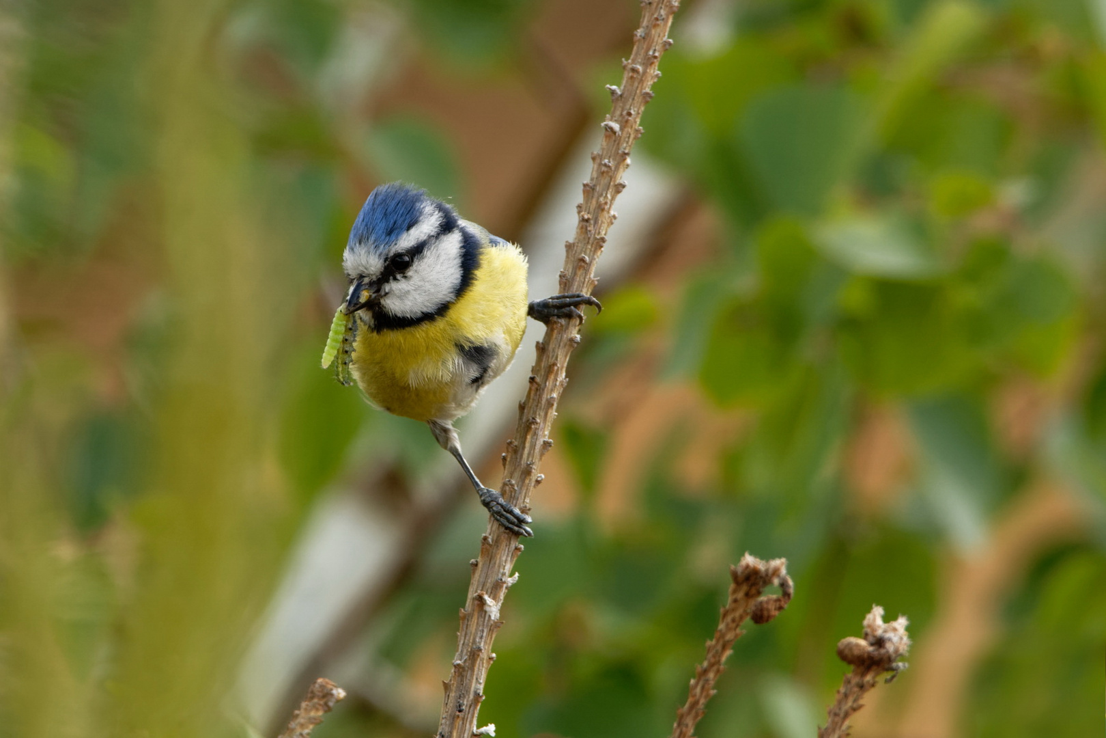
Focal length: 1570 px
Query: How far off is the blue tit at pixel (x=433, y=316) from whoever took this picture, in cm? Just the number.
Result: 31.0
